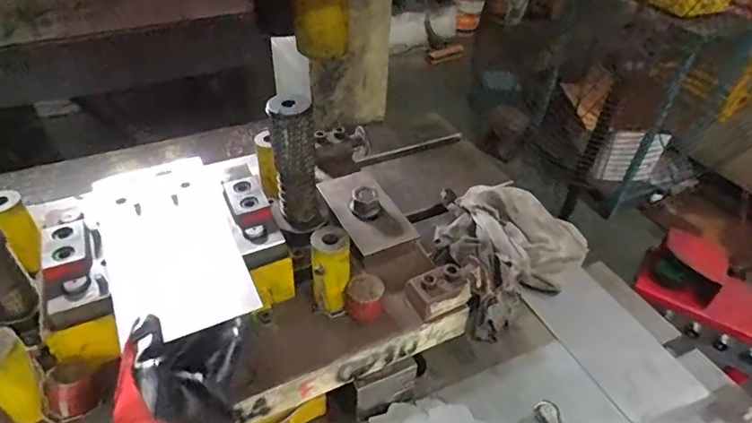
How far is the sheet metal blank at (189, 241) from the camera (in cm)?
52.8
